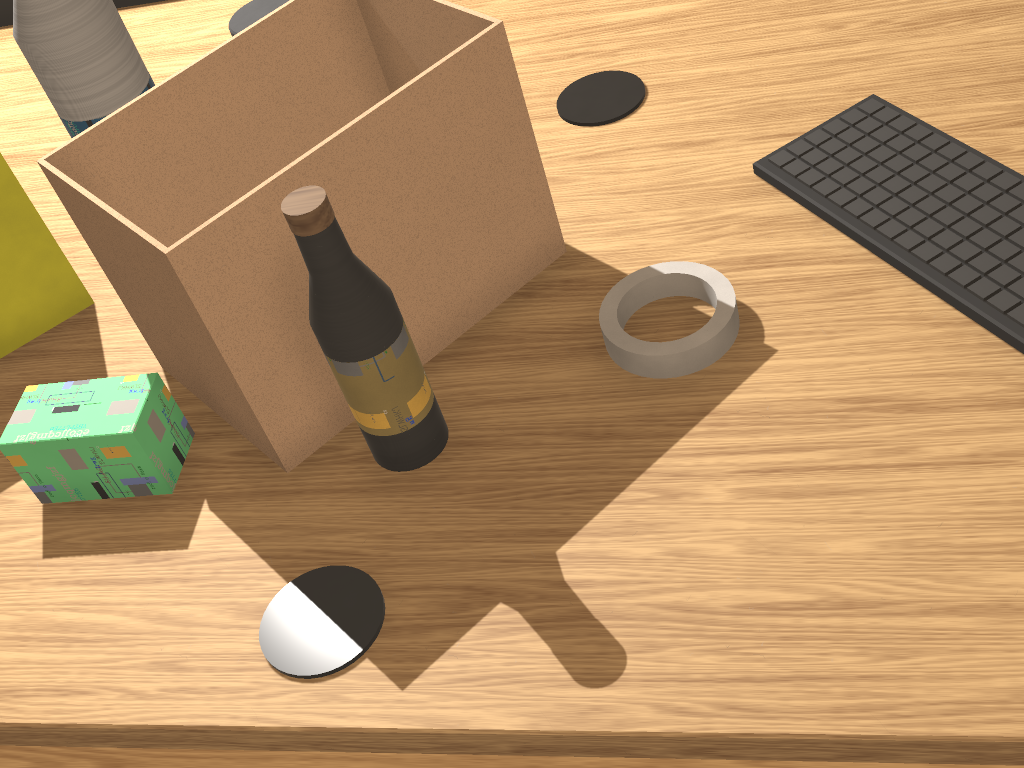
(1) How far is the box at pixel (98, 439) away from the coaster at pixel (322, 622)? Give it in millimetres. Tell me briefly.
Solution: Around 233 mm, point to point.
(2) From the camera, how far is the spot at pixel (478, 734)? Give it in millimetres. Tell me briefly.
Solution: Its depth is about 794 mm.
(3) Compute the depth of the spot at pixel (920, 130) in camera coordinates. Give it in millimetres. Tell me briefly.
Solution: It's 1065 mm away.
